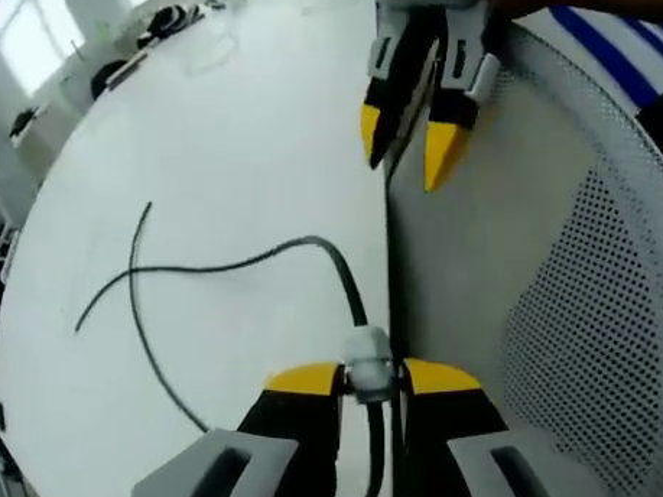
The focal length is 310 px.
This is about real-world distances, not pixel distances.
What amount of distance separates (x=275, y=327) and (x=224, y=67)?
666 mm

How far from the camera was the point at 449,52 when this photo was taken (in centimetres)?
14.9

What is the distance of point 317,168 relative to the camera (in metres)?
0.408

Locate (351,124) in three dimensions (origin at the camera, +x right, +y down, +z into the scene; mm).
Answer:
(28, -186, 434)

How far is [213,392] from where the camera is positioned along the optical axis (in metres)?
0.303

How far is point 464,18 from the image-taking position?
0.133 m

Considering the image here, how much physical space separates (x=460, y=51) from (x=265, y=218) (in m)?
0.304

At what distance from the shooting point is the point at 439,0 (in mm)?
129

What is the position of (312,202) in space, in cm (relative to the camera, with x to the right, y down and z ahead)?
(-2.4, -5.7, 38.4)

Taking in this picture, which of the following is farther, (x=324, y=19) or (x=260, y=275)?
(x=324, y=19)

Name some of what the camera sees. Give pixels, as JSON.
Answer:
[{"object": "white cable gland", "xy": [370, 363]}]

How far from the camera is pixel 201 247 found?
1.292 feet

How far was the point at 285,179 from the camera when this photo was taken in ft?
1.349

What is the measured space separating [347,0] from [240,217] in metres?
0.822

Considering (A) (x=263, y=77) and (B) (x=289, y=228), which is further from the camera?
(A) (x=263, y=77)

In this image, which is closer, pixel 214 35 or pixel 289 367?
pixel 289 367

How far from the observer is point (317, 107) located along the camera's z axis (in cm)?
47.2

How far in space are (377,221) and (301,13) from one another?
2.638 feet
